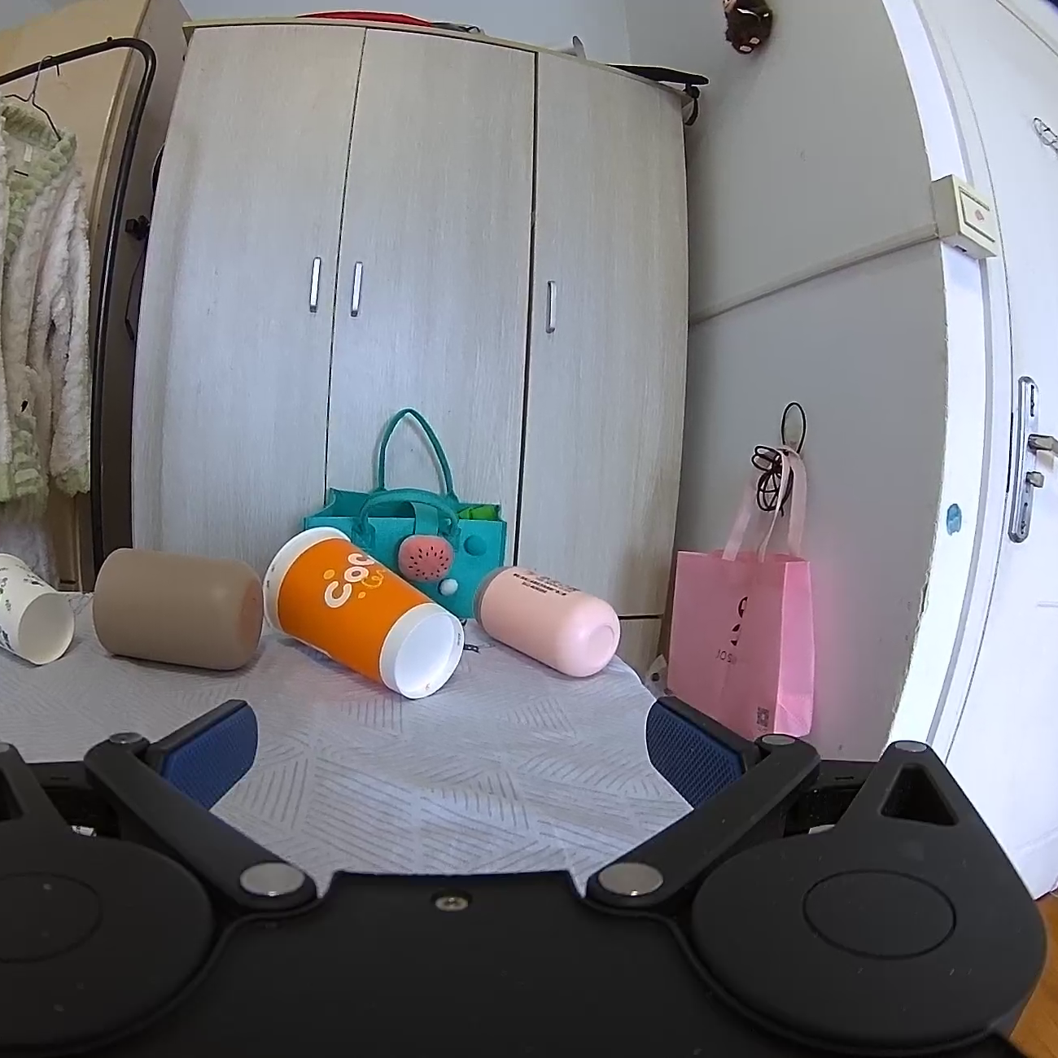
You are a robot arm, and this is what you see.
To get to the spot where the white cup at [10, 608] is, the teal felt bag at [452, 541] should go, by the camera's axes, 0.30m left, 0.07m down and 0.55m back.
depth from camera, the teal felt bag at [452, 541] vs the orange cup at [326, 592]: farther
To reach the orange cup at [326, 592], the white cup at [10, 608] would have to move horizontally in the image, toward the right.
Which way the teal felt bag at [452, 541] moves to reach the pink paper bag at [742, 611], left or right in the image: right.
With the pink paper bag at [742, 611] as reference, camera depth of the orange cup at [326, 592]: closer.
